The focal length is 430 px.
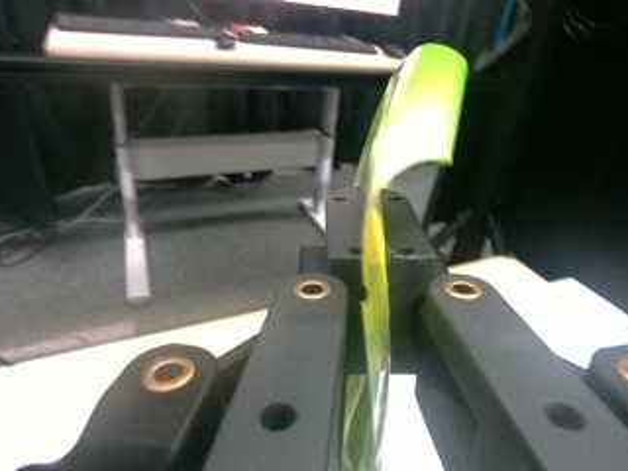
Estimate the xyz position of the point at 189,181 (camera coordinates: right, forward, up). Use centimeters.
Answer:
(-58.4, 203.2, 25.5)

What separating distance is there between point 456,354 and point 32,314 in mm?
1461

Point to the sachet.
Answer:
(381,258)

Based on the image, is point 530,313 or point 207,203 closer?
point 530,313

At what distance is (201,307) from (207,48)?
2.468 ft

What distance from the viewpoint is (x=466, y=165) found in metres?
1.34

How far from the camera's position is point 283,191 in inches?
83.58

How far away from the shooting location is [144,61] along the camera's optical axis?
2.764ft

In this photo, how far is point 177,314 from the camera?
130.9 cm

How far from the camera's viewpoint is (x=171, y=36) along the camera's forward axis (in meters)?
1.16

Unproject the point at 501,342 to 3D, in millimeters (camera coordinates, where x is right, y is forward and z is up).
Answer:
(28, 61, -16)

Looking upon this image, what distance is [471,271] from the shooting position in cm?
49.6

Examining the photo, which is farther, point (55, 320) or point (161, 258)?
point (161, 258)

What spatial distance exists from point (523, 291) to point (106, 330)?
3.748ft

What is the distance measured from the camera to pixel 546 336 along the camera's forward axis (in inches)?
15.37

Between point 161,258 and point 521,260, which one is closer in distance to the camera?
point 521,260

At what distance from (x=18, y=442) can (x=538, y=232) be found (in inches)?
50.74

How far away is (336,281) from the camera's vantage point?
0.08m
